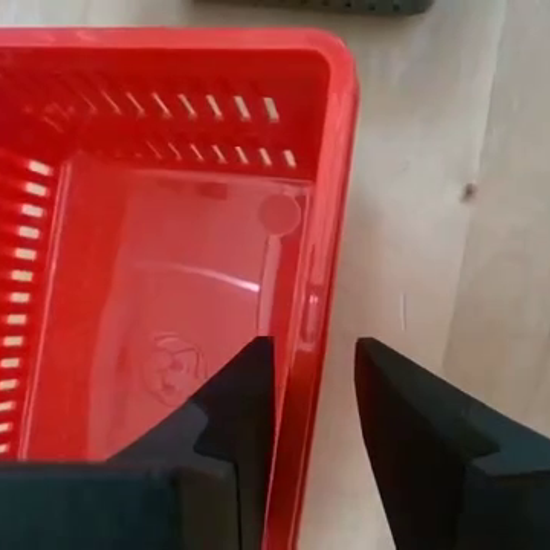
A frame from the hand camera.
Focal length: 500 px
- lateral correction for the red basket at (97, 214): 6.8 centimeters left.
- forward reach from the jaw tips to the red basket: 6.7 centimeters.
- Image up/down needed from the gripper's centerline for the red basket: Up.
